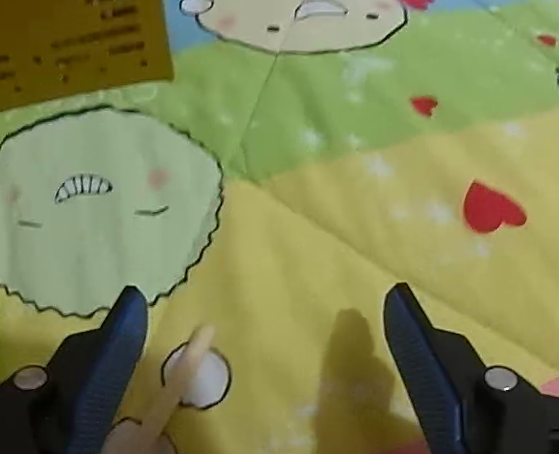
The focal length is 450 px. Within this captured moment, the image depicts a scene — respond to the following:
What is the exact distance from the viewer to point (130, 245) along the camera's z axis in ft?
0.517

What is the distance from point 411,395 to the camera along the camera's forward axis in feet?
0.320

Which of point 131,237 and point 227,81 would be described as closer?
point 131,237

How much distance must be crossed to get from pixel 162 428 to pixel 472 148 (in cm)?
16.4

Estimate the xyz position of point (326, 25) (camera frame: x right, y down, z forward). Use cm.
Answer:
(2.9, -12.0, 24.9)

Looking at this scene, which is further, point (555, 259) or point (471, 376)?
point (555, 259)

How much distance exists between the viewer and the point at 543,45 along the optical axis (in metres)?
0.238

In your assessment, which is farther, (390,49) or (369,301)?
(390,49)

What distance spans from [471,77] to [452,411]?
19.3 centimetres

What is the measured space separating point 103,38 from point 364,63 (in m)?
0.137

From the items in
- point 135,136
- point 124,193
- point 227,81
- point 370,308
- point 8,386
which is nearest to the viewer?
point 8,386

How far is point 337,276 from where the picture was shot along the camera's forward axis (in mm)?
150

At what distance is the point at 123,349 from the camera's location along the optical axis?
0.098 meters

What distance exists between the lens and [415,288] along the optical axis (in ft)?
0.481

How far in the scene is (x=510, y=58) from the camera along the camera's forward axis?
0.748 feet

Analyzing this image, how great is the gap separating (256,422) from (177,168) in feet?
0.353

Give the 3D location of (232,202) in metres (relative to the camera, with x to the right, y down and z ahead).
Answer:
(-0.018, -0.009, 0.171)

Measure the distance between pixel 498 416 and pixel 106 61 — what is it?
22.6cm

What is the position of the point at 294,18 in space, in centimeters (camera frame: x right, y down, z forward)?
(1.0, -12.7, 25.4)

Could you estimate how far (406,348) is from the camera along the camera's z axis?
104 mm

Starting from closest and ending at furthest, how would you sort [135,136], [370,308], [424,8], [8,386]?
[8,386] → [370,308] → [135,136] → [424,8]

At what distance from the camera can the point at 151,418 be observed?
0.396 feet

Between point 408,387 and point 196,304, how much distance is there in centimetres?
7.4
